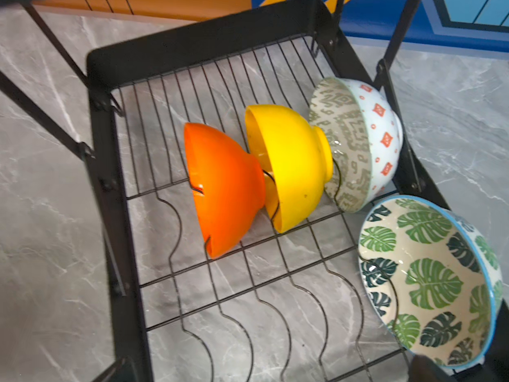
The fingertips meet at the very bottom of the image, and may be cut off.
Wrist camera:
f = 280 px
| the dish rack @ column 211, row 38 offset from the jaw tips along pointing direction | 331 millimetres |
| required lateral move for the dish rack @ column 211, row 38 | left |
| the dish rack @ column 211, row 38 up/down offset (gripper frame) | up 118 millimetres |
